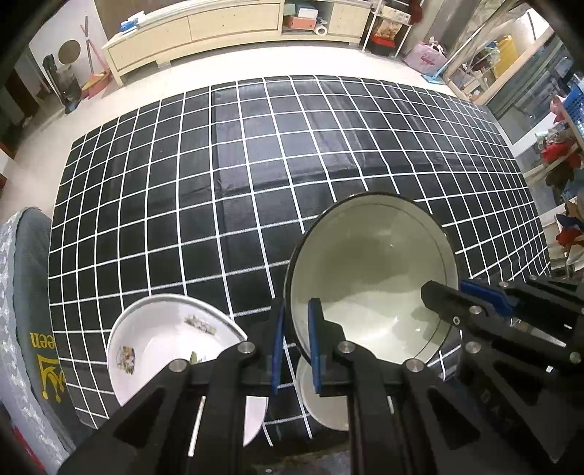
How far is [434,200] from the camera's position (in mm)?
281

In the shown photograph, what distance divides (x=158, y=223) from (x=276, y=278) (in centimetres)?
15.9

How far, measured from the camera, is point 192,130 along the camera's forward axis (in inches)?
10.70

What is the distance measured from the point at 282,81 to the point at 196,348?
1.365ft

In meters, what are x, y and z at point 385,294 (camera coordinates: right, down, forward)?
(0.062, 0.034, 0.144)

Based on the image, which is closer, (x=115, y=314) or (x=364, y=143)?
(x=115, y=314)

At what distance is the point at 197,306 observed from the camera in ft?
0.65

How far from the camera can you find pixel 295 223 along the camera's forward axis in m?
0.25

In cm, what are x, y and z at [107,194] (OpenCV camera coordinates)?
(-27.7, -7.5, 23.5)

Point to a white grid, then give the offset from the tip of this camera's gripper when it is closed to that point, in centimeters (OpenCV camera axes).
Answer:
[255, 164], offset (-5.1, -13.6, 13.4)

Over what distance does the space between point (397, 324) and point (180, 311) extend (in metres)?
0.19

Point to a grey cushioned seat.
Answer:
(25, 292)

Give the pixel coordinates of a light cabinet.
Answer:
[204,25]

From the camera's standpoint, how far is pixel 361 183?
27.2 centimetres

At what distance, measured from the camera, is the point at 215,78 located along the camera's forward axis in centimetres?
30.7

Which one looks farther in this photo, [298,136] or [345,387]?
[298,136]

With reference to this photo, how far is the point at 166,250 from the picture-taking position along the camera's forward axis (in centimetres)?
22.7

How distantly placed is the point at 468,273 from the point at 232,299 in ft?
1.06

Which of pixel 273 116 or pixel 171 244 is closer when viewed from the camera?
pixel 171 244

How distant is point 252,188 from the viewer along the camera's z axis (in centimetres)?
25.6

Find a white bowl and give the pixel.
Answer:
(320, 402)
